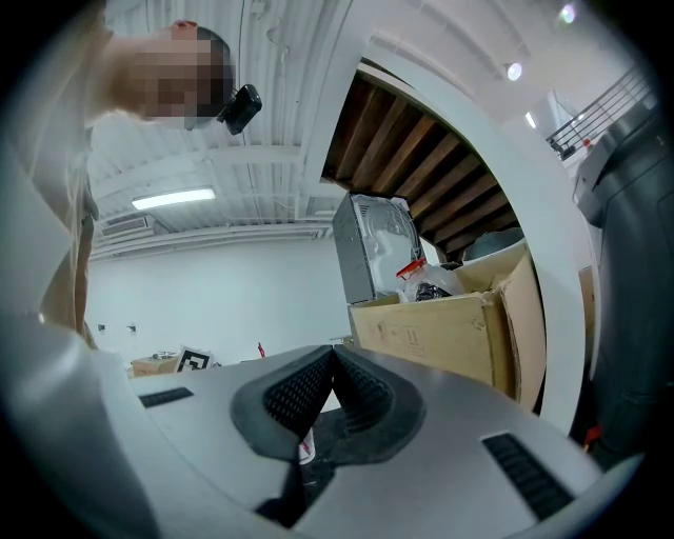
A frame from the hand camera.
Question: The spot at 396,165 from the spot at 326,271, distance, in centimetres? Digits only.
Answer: 209.6

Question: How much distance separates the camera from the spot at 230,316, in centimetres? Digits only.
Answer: 232.7

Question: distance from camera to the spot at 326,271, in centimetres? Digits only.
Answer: 299.6

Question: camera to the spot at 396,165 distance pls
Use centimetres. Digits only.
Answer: 140.1

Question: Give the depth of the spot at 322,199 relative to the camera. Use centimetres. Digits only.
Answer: 236.8

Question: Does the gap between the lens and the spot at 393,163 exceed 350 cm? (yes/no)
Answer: No.

